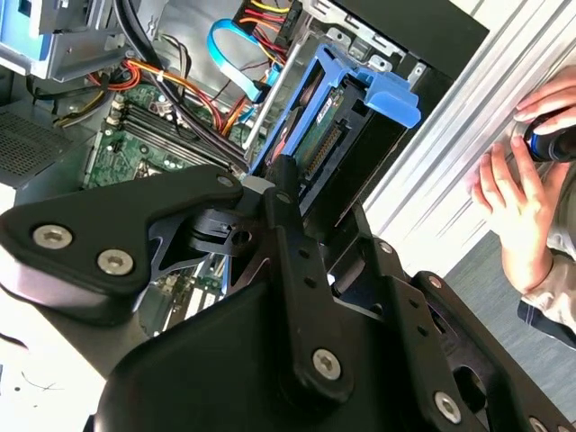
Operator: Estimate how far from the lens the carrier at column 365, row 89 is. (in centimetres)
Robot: About 12.6 centimetres from the camera.
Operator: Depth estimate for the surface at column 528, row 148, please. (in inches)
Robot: About 16.7 inches from the camera.
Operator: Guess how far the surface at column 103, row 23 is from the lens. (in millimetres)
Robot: The depth is 295 millimetres.
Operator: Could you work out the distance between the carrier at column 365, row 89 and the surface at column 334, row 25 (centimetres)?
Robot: Somewhere around 14.0 centimetres.
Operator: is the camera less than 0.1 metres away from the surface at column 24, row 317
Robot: yes
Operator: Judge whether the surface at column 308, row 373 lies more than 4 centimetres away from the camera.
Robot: yes
